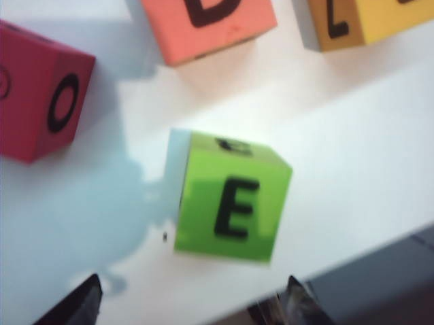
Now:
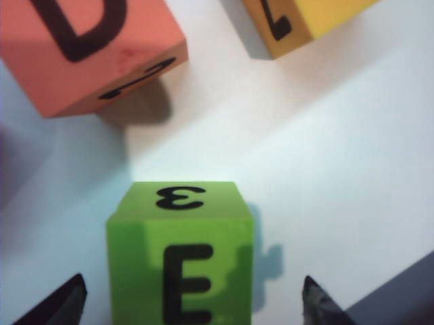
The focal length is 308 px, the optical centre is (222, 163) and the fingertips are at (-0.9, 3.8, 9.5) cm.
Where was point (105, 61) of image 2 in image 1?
[218, 31]
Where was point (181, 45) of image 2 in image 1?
[269, 29]
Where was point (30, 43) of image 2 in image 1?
[169, 7]
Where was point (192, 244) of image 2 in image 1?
[245, 178]
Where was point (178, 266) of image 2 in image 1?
[233, 192]
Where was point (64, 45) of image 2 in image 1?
[192, 13]
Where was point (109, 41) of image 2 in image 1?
[224, 17]
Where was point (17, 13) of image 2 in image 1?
out of view
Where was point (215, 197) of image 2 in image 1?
[259, 150]
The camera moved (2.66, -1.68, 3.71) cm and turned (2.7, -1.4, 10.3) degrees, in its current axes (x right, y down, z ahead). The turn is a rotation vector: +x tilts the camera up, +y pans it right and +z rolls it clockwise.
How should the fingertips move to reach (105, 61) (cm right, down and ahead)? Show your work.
In image 1: (218, 31)
Lens distortion: small
With the camera's turn undone = (218, 31) rotated by (-2.7, 1.4, -10.3) degrees = (204, 50)
Disparity in x = 204 - 105 = 99 px
Pixels from centre = 204 - 222 = -18 px
Depth = (focal length · move right - pixels from centre · move ahead) / disparity = (308 · 2.66 - (-18) · 3.71) / 99 = (819.28 - (-66.78)) / 99 = 886.06 / 99 = 9.0 cm
Right of the camera = (x - centre x) · depth / focal length = (105 - 222) · 9.0 / 308 = -3.4 cm
Down from the camera = (y - centre y) · depth / focal length = (61 - 163) · 9.0 / 308 = -3.0 cm
From the fingertips = (right, down, depth) - fingertips = (-3.4, -3.0, 9.0) - (-0.9, 3.8, 9.5) = (-2.5, -6.8, -0.5) cm
Is that point where the fingertips would close? no
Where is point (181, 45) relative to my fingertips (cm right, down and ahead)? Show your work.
In image 1: (269, 29)
Lens distortion: small
With the camera's turn undone = (269, 29) rotated by (-2.7, 1.4, -10.3) degrees = (253, 39)
Disparity in x = 253 - 181 = 72 px
Pixels from centre = 253 - 222 = 31 px
Depth = (focal length · move right - pixels from centre · move ahead) / disparity = (308 · 2.66 - 31 · 3.71) / 72 = (819.28 - 115.01) / 72 = 704.27 / 72 = 9.8 cm
Right of the camera = (x - centre x) · depth / focal length = (181 - 222) · 9.8 / 308 = -1.3 cm
Down from the camera = (y - centre y) · depth / focal length = (45 - 163) · 9.8 / 308 = -3.8 cm
From the fingertips = (right, down, depth) - fingertips = (-1.3, -3.8, 9.8) - (-0.9, 3.8, 9.5) = (-0.4, -7.6, 0.3) cm
Is that point where the fingertips would close? no
